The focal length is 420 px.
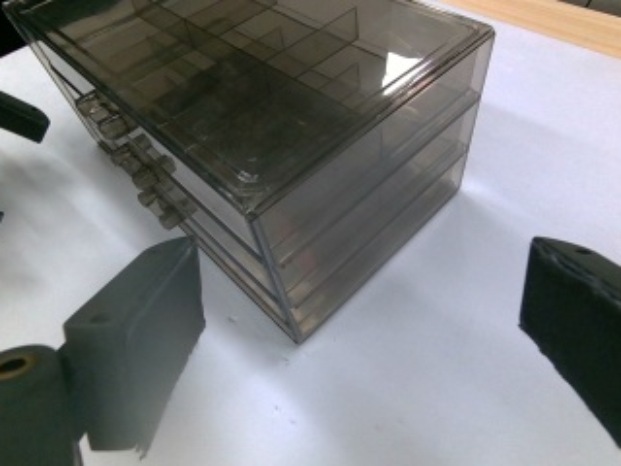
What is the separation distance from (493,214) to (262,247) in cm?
15.6

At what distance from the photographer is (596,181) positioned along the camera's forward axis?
0.241m

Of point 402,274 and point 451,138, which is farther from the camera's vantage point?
point 402,274

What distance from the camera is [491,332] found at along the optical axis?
7.79 inches

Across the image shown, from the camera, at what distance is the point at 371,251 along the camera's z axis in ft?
0.678

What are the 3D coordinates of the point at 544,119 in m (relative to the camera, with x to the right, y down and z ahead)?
(0.157, -0.076, 0.277)

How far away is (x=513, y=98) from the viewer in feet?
0.963

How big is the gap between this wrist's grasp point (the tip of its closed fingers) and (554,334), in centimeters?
4.9

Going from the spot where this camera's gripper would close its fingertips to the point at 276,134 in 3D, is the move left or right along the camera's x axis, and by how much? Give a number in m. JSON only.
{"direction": "left", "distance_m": 0.024}

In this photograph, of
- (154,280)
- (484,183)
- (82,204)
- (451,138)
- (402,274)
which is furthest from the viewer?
(82,204)

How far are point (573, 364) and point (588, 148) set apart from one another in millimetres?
229

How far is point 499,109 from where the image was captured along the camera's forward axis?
28.9cm

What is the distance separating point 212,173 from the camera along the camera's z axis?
0.456 ft

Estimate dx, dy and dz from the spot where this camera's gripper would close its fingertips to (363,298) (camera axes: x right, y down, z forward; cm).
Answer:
(1.6, 2.7, 10.7)

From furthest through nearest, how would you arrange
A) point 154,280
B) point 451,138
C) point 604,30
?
point 604,30 > point 451,138 > point 154,280

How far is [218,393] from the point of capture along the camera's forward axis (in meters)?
0.202

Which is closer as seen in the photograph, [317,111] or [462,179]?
[317,111]

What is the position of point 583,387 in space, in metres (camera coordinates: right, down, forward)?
(0.052, 0.029, 0.078)

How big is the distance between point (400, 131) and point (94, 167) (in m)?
0.242

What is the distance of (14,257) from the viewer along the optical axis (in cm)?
27.2

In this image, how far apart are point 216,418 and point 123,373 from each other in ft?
0.471

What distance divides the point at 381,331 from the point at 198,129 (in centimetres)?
12.6

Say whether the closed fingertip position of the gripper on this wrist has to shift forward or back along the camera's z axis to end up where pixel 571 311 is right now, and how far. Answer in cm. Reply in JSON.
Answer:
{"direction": "back", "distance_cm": 3.2}

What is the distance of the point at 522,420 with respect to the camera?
6.87 inches

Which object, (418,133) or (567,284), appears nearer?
(567,284)

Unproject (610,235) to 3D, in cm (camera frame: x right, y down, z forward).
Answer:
(16.0, 0.2, 21.9)

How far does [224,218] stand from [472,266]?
13.4 cm
